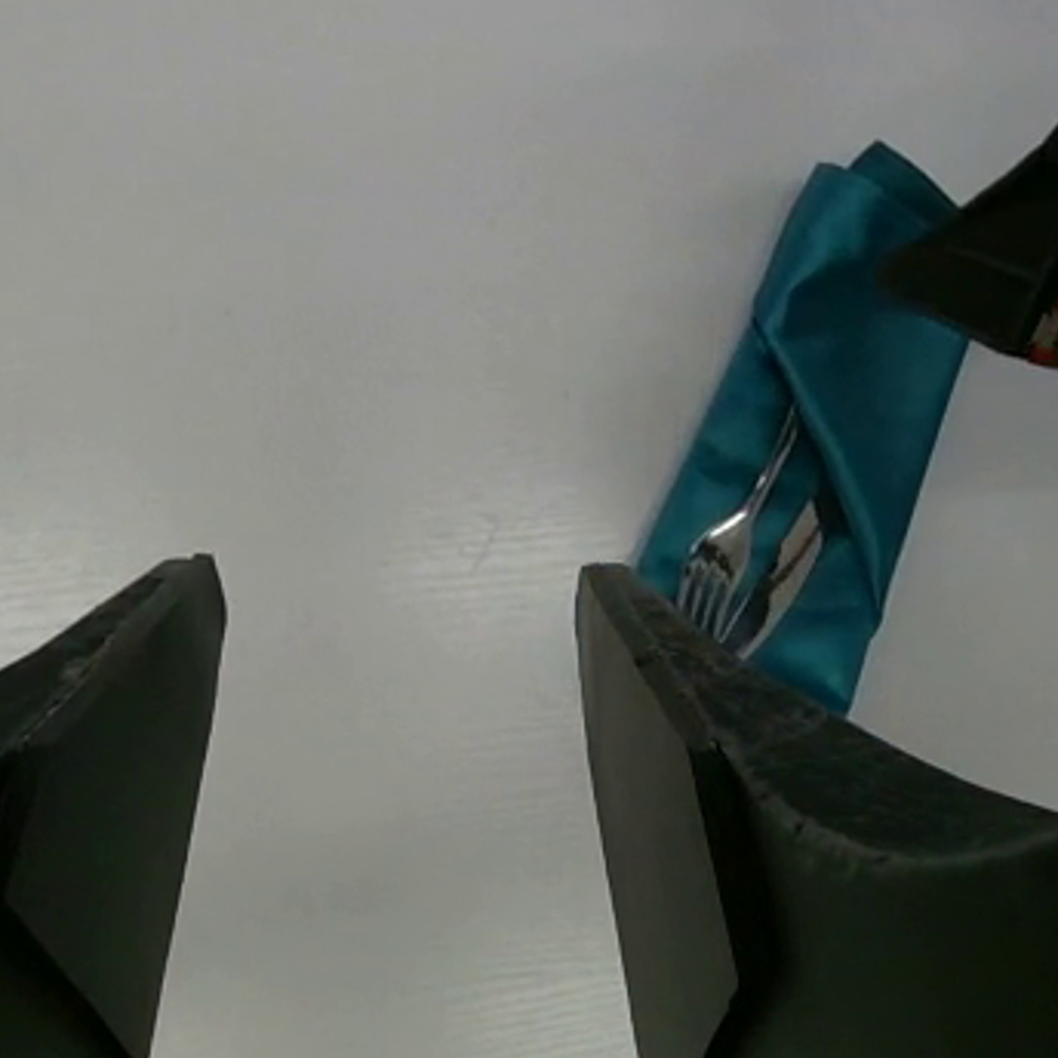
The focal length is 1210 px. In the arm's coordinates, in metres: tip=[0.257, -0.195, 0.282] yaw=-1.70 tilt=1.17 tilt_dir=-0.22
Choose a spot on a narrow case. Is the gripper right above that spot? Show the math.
Narrow case: pixel (841, 410)
Going straight down, the gripper lands at: (253, 715)
Gap right in the picture ≈ 0.216 m
Gap up in the picture ≈ 0.115 m
Picture right, in the arm's axes = (cos(yaw), sin(yaw)) = (cos(-1.70), sin(-1.70)) = (-0.129, -0.992)
Picture up, in the arm's axes = (-sin(yaw), cos(yaw)) = (0.992, -0.129)
Move = gap right * picture right + gap up * picture up = 0.216 * (-0.129, -0.992) + 0.115 * (0.992, -0.129) = (0.086, -0.229) m
New position = tip + move = (0.257, -0.195) + (0.086, -0.229) = (0.343, -0.424) m
Length of the move = sqrt(0.086^2 + (-0.229)^2) = 0.245 m
Lined up (within 0.02 m)? 0.245 >= 0.02, so no
